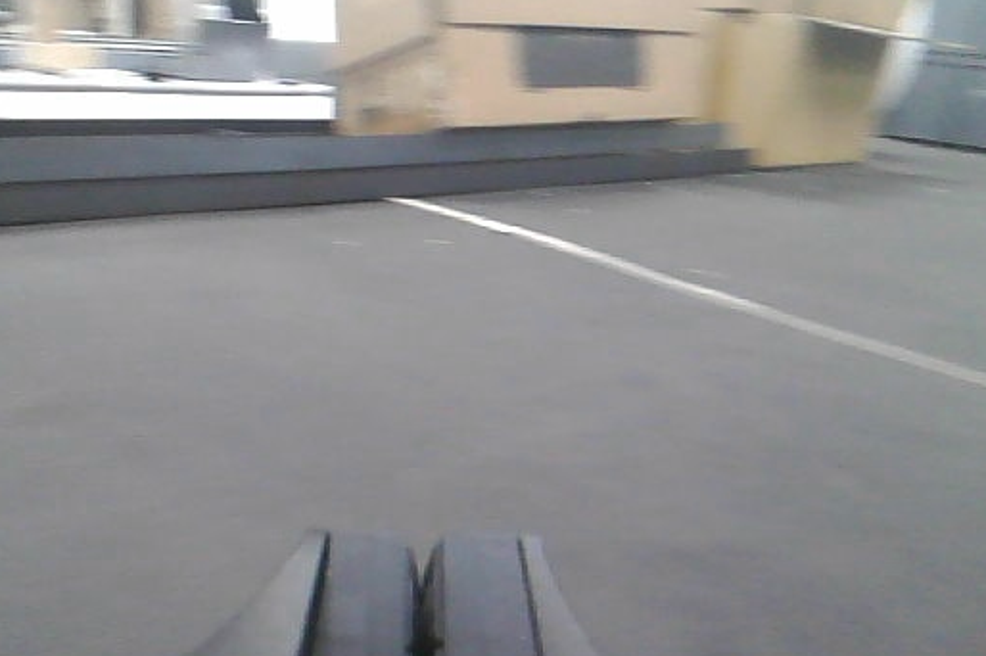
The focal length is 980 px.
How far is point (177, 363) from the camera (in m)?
0.642
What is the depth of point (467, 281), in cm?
87.7
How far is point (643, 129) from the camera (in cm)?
147.5
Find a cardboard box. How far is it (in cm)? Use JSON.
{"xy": [469, 77], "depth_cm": 126.5}
